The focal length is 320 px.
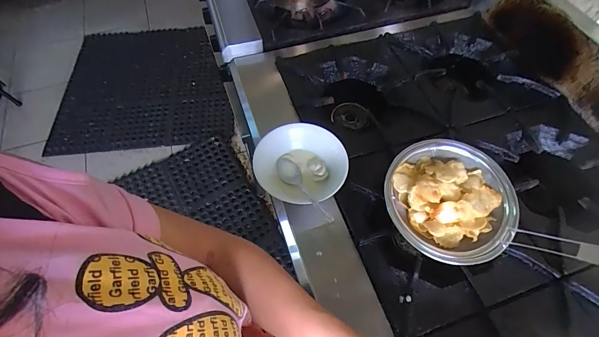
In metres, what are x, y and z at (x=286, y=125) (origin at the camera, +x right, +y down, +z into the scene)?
(-0.024, -0.077, 0.582)

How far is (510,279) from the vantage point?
1.633 ft

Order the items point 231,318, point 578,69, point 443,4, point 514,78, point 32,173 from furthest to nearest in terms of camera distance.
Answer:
point 443,4 → point 514,78 → point 578,69 → point 231,318 → point 32,173

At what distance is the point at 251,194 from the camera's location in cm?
145.9

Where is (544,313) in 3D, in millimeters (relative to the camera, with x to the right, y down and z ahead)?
(357, 212, 469)

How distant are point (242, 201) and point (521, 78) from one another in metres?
1.118

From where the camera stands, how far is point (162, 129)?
5.793 ft

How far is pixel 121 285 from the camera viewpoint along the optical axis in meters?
0.179

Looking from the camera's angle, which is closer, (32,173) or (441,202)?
(32,173)

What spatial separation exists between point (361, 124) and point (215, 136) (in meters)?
1.076

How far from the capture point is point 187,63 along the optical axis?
6.810ft

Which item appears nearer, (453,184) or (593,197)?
(453,184)

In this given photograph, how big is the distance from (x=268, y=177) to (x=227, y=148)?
43.68 inches

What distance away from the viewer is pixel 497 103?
0.691 metres

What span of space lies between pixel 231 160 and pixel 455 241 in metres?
1.250

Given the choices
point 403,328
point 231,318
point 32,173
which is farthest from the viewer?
point 403,328

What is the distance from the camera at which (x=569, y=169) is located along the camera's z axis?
61.6 centimetres

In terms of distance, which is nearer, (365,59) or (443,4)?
(365,59)

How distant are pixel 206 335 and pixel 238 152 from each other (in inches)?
56.26

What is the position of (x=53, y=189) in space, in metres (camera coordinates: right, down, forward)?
(-0.145, 0.013, 0.190)

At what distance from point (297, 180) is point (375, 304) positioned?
27.3 cm

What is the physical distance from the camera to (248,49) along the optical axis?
0.785 m

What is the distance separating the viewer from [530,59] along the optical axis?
0.761 meters
